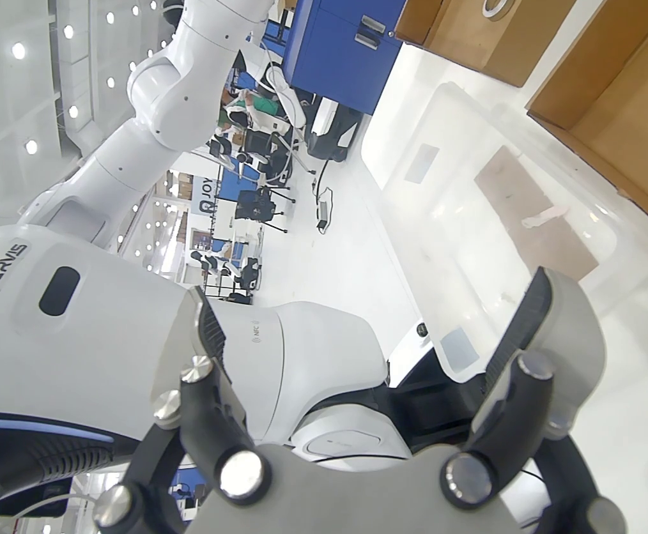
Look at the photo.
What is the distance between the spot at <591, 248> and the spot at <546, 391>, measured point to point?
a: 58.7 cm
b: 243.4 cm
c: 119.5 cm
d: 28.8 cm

d

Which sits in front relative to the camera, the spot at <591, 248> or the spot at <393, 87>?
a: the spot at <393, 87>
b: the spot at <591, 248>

b

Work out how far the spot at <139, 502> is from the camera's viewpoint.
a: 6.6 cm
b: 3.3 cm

a

